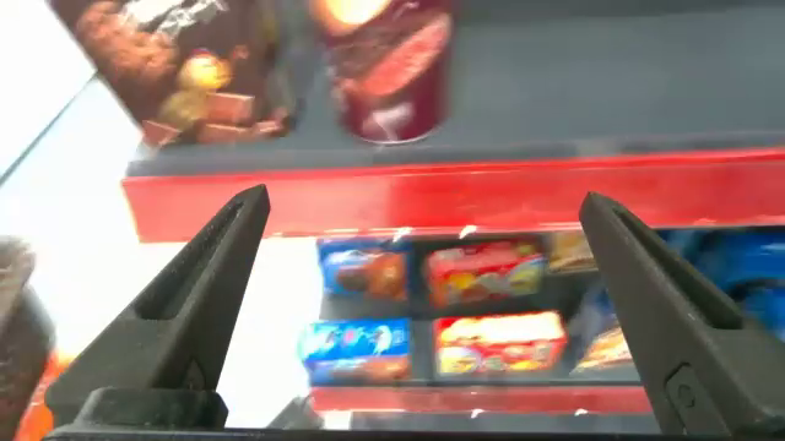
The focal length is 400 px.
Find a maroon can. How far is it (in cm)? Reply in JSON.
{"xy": [388, 36], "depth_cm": 17.0}
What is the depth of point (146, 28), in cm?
17.7
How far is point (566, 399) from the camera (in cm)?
52.9
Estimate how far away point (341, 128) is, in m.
0.23
